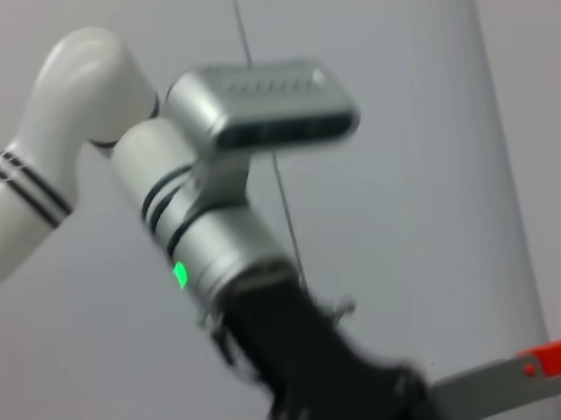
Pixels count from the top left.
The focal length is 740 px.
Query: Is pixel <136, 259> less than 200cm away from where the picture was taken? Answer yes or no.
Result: Yes
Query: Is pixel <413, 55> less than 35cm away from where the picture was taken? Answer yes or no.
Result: No
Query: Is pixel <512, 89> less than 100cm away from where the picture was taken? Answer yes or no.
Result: Yes
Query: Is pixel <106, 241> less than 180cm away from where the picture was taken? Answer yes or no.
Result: Yes
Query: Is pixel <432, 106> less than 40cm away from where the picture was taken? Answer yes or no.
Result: No
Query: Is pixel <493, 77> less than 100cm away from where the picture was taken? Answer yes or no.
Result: Yes
